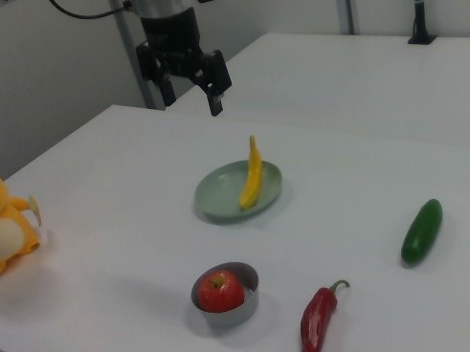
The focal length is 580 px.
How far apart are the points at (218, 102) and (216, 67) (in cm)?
6.2
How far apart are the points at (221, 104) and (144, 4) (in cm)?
18.9
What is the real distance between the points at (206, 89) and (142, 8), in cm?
14.7
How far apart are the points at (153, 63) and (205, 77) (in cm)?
10.1
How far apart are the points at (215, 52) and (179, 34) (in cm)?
5.7
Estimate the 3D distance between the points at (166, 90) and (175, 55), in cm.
8.6
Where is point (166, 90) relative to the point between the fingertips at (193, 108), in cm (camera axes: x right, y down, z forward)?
-4.3, -2.9, -0.1
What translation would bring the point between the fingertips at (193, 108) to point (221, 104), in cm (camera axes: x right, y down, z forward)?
4.8, -0.3, -3.1
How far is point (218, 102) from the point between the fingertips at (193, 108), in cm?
6.0
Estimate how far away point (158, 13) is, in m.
0.775
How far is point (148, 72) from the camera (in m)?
0.897
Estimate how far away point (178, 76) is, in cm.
87.1
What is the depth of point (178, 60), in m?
0.850
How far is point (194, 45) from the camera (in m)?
0.829
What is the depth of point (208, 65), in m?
0.825
